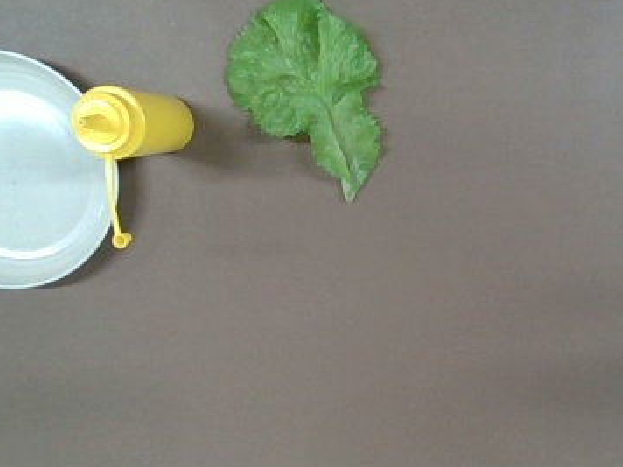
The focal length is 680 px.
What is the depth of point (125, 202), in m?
0.602
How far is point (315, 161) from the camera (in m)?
0.586
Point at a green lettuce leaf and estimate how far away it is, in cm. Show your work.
Location: (301, 65)
Edges: (246, 27), (380, 137)
Apparent size = √((380 - 246)² + (137 - 27)²) = 173 px
Real size ≈ 14.3 cm
Depth = focal length × real size / apparent size = 680 × 14.3 / 173 = 56.2 cm
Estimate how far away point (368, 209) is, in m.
0.600
